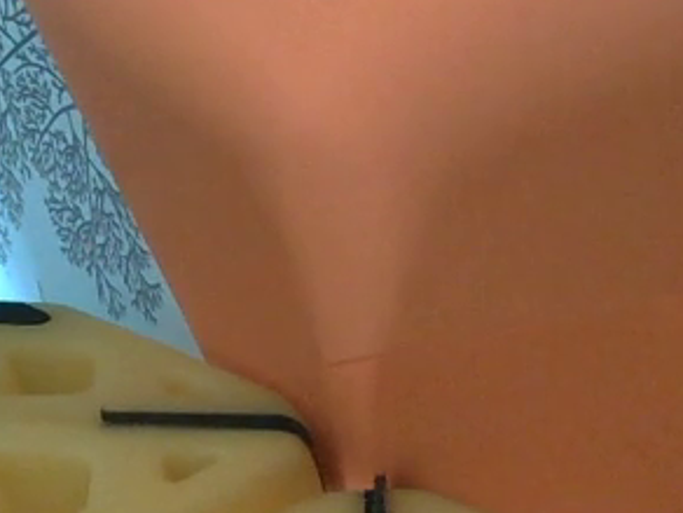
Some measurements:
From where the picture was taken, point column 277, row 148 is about 8.7 cm away.
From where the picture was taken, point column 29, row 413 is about 9.4 cm away.
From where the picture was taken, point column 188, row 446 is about 9.3 cm away.
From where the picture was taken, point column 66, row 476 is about 8.9 cm away.
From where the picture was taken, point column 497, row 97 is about 6.5 cm away.
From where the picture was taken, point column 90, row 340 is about 10.9 cm away.
